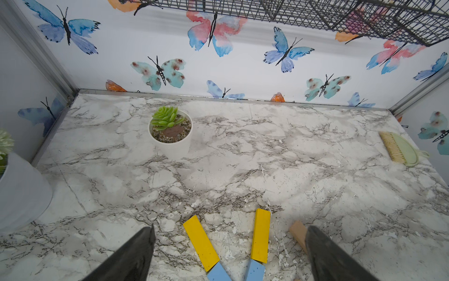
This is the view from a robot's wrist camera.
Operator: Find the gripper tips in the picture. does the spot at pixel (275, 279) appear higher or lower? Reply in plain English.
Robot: The spot at pixel (275, 279) is lower in the picture.
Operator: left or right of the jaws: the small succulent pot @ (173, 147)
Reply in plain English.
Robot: Aligning the TCP with the small succulent pot @ (173, 147) requires a shift to the left.
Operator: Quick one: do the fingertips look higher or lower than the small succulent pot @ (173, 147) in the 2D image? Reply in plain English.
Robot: In the 2D image, the fingertips appear lower than the small succulent pot @ (173, 147).
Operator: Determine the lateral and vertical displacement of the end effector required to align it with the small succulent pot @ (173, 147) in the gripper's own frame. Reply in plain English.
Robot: Aligning the claw with the small succulent pot @ (173, 147) in the end effector's frame takes 0.111 m to the left and 0.070 m down.
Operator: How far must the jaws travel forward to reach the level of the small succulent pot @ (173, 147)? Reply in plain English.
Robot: The forward offset of the small succulent pot @ (173, 147) from the gripper's fingertips along the approach axis is 0.230 m.
